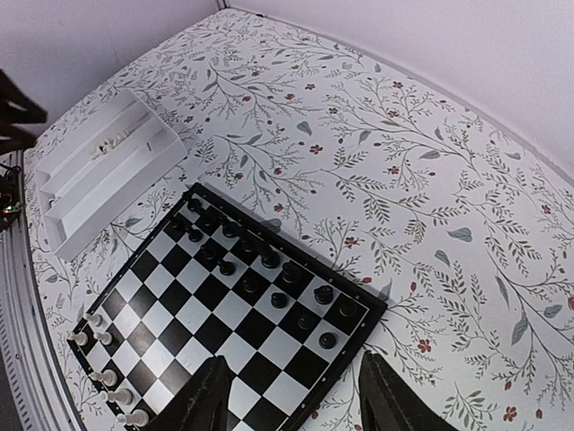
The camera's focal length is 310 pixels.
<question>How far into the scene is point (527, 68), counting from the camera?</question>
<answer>It's 29.9 cm away.</answer>
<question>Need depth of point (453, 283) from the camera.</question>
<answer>Roughly 28.7 cm.</answer>
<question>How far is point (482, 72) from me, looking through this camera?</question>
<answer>Around 36.7 cm.</answer>
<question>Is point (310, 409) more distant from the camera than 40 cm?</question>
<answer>No.</answer>
